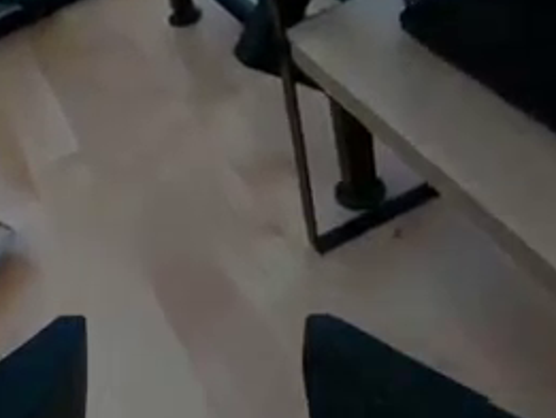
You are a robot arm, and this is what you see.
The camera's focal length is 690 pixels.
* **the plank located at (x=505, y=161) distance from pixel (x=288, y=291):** 19.1cm
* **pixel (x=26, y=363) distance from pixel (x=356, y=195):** 36.8cm
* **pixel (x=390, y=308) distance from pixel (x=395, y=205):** 7.2cm
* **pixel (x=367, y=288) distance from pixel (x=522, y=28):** 17.2cm
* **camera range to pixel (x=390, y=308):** 39.3cm
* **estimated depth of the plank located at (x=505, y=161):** 24.2cm
